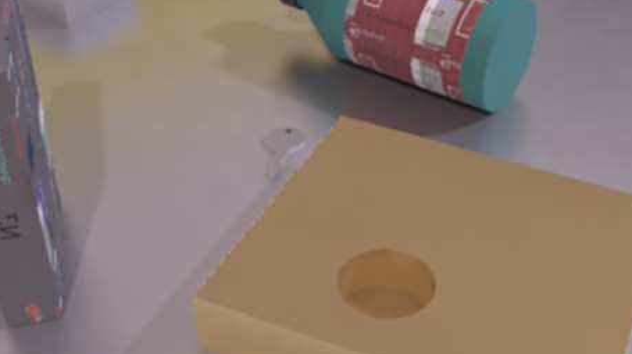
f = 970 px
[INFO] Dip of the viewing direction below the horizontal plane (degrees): 38
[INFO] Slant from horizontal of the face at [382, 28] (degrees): 72
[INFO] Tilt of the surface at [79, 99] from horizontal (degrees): 0
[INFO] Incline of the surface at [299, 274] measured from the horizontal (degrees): 0
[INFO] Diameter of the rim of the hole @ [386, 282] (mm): 43
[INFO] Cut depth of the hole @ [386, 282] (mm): 23
